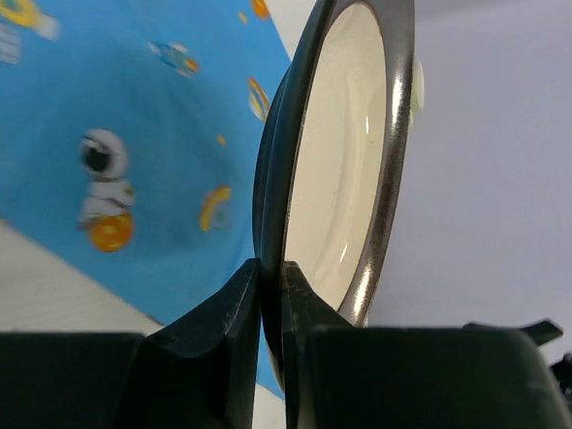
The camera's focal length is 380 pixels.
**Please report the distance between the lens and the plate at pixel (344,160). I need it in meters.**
roughly 0.236 m

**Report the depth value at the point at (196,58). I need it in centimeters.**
roughly 34.3 cm

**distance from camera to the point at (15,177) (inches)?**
roughly 8.5 in

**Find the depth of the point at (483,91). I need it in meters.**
roughly 0.724 m

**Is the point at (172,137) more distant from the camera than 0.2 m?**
yes

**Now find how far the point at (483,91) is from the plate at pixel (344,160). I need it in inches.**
roughly 24.7 in

